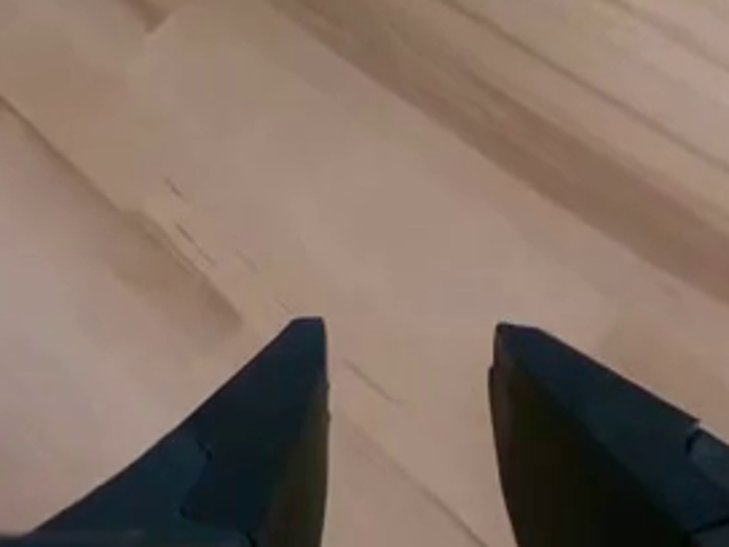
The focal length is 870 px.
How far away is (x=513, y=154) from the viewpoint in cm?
34.5

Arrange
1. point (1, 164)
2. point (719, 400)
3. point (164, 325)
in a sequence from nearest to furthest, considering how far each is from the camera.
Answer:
1. point (719, 400)
2. point (164, 325)
3. point (1, 164)

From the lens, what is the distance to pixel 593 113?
0.346 m

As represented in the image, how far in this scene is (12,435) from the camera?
1.092 ft

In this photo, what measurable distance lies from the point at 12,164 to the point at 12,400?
10.9 cm

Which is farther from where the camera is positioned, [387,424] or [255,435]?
[387,424]

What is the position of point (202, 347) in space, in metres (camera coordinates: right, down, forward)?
(-0.062, 0.028, 0.335)

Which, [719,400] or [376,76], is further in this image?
[376,76]

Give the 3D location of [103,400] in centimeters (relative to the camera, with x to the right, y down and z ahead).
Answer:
(-9.9, 4.8, 33.2)

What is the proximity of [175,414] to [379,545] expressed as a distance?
3.50 inches

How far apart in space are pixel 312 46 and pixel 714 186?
0.581 ft

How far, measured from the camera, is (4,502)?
32.3cm

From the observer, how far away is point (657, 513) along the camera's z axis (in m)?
0.065

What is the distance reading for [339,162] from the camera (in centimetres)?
35.6

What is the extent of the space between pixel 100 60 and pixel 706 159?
26.8cm

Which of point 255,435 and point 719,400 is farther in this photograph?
point 719,400

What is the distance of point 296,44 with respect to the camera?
382 millimetres

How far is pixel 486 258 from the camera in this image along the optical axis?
0.330 meters

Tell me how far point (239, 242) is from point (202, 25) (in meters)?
0.115

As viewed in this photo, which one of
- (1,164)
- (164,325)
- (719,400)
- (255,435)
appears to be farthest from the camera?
(1,164)

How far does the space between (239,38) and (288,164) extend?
7.3 centimetres

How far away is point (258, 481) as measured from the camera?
66mm

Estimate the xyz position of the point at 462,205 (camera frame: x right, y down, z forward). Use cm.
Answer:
(3.8, -2.7, 34.0)
